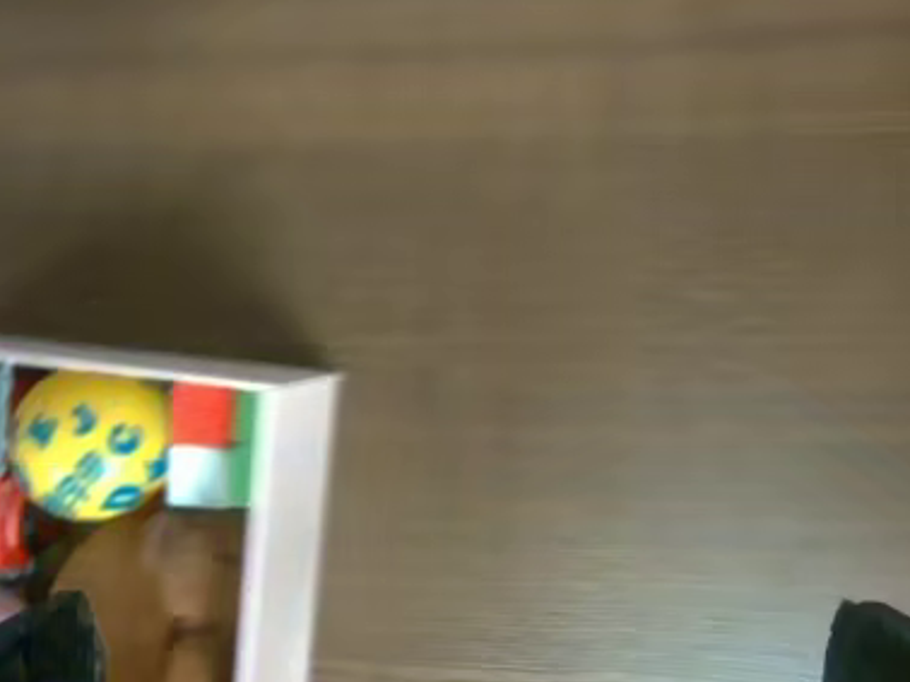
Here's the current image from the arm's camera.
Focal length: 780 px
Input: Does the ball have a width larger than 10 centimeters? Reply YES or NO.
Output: NO
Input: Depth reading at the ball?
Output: around 29.5 centimeters
